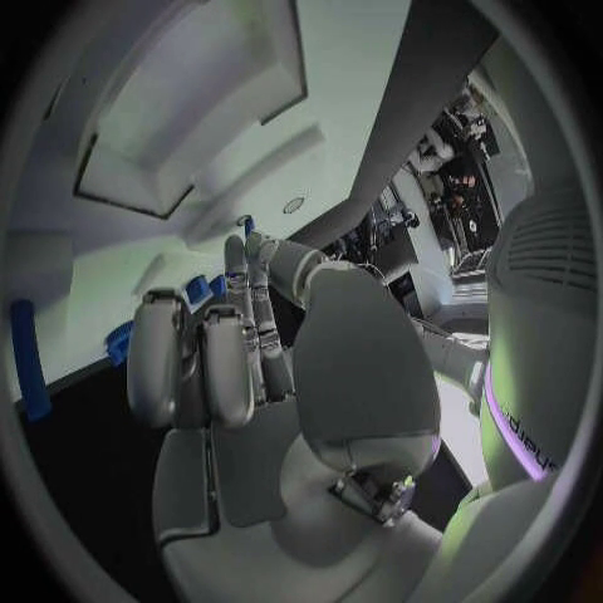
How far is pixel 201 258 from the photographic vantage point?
13.5 centimetres

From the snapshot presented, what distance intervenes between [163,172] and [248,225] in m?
0.082

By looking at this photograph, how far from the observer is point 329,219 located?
0.293 m

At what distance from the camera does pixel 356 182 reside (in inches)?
7.59

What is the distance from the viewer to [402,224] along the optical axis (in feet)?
4.150

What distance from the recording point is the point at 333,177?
0.488 feet

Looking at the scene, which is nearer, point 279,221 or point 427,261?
point 279,221

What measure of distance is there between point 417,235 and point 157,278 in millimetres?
3206

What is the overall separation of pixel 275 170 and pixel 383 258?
1.522 m

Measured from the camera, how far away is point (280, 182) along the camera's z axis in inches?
4.19

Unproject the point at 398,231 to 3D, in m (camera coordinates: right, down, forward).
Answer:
(0.904, -0.490, 1.288)

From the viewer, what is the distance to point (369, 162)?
157 mm

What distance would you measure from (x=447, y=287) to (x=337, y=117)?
345.9 cm

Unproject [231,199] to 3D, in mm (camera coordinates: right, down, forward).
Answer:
(-40, -50, 93)

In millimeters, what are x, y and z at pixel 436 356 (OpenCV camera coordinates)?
(364, 116, 341)

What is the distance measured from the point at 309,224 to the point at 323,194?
0.077 m

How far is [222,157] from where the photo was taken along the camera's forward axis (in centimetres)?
6.4

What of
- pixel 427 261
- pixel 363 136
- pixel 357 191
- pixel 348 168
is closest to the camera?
pixel 363 136

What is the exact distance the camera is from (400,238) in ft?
4.211

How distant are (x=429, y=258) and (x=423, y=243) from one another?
22.8cm

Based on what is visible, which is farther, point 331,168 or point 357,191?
point 357,191

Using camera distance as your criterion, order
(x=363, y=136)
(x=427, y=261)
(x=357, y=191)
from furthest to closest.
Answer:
(x=427, y=261) → (x=357, y=191) → (x=363, y=136)

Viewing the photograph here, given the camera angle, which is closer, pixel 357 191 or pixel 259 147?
pixel 259 147
